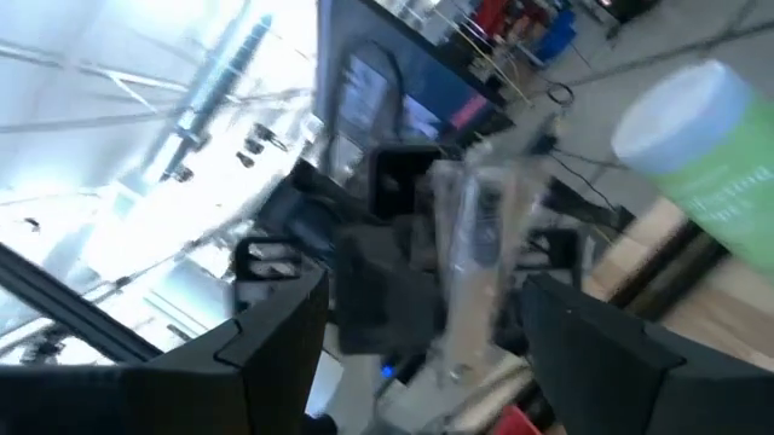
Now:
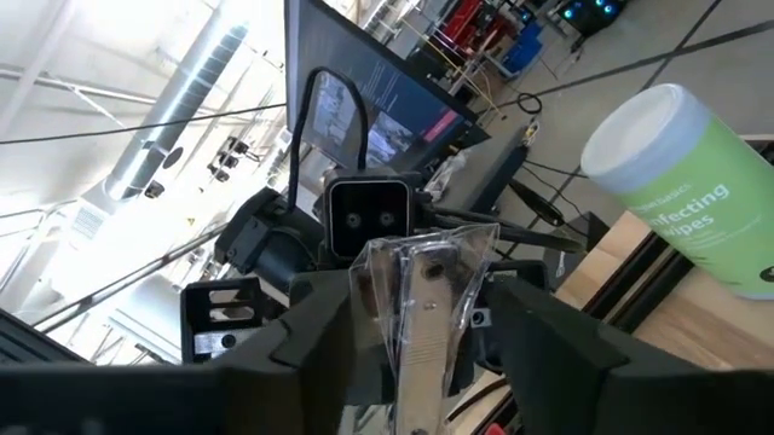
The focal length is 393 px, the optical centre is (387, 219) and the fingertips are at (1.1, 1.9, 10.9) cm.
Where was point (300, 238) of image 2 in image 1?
[333, 207]
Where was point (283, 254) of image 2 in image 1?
[314, 223]
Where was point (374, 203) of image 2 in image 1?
[409, 174]
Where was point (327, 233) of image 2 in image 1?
[365, 198]
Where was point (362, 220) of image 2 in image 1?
[399, 186]
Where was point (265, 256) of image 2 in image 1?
[297, 224]
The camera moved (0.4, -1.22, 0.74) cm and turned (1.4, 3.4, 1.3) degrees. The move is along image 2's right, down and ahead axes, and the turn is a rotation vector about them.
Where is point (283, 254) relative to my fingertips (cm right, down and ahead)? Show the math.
Match in image 1: (314, 223)
Lens distortion: small
Corrected for the turn = (314, 223) rotated by (-1.4, -3.4, -1.3) degrees = (290, 235)
Shift in y = 235 - 254 = -19 px
Pixels from centre = 235 - 219 = 16 px
Depth = (focal length · move down - pixels from centre · move ahead) / shift = (393 · (-1.22) - 16 · 0.74) / (-19) = (-479.46 - 11.84) / (-19) = -491.3 / (-19) = 25.9 cm
Right of the camera = (x - centre x) · depth / focal length = (283 - 387) · 25.9 / 393 = -6.9 cm
Down from the camera = (y - centre y) · depth / focal length = (254 - 219) · 25.9 / 393 = 2.3 cm
From the fingertips = (right, down, depth) - fingertips = (-6.9, 2.3, 25.9) - (1.1, 1.9, 10.9) = (-8.0, 0.4, 15.0) cm
Is that point where the fingertips would close? no
